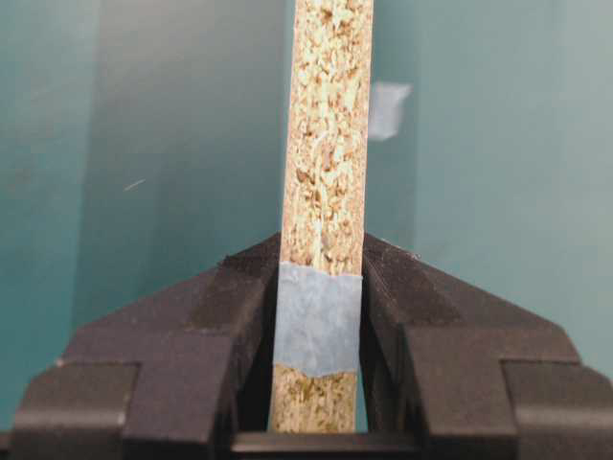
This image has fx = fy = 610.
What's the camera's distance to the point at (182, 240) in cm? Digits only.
21.9
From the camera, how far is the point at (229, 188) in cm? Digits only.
22.2
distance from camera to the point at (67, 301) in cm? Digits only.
21.4
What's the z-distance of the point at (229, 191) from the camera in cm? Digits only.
22.2
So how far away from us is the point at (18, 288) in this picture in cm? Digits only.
21.5
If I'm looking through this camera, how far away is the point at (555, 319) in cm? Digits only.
22.0
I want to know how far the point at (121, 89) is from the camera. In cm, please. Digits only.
22.6
